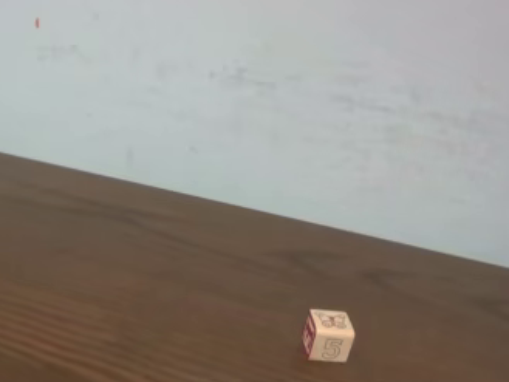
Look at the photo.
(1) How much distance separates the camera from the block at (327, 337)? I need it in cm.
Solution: 37.9cm
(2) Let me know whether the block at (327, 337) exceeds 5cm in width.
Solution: No
